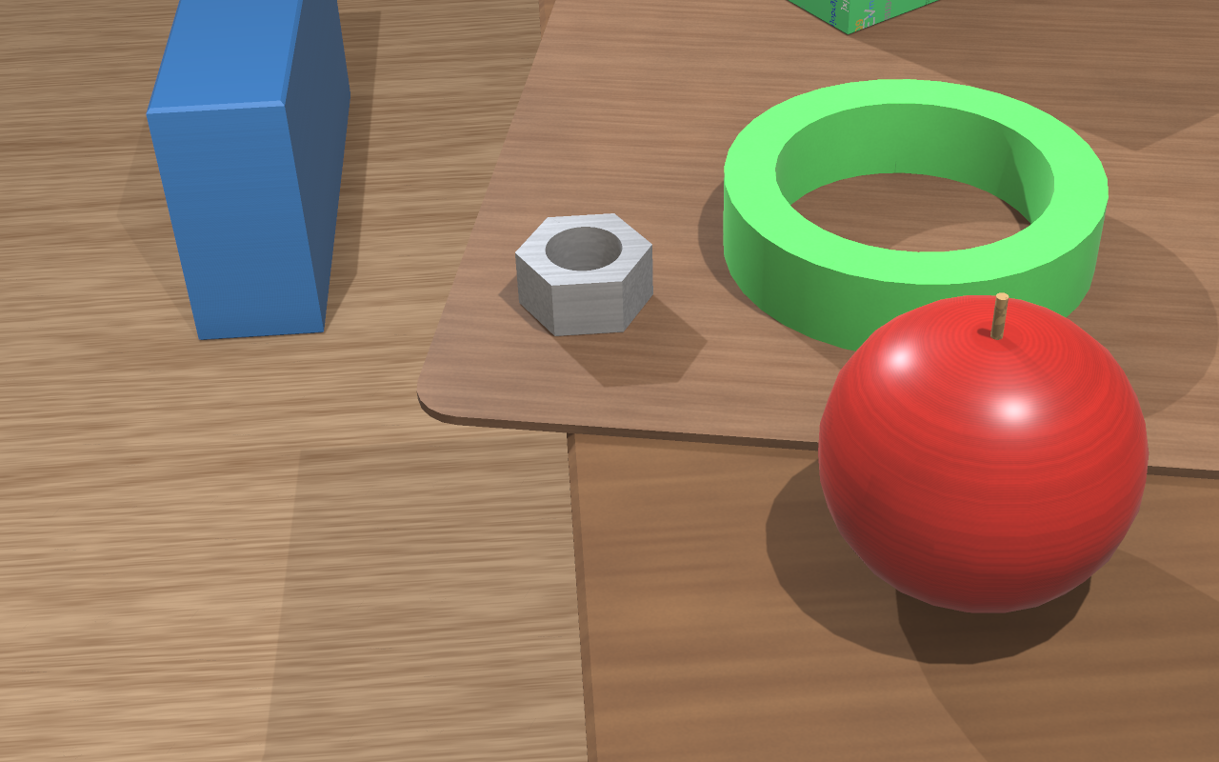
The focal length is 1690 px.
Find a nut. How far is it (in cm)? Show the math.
Position in the image: (585, 290)
Endpoints: (517, 278), (651, 270)
Size in the image = √((651 − 517)² + (278 − 270)²) = 134 px
True size ≈ 3.6 cm
Distance = focal length × true size / size in the image = 1690 × 3.6 / 134 = 45.4 cm
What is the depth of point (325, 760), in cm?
139.0
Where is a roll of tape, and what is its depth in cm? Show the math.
Position in the image: (914, 140)
Endpoints: (723, 237), (1104, 175)
Size in the image = √((1104 − 723)² + (237 − 175)²) = 386 px
True size ≈ 10.5 cm
Distance = focal length × true size / size in the image = 1690 × 10.5 / 386 = 46.0 cm
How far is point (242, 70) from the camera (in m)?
1.71
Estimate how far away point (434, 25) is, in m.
2.38
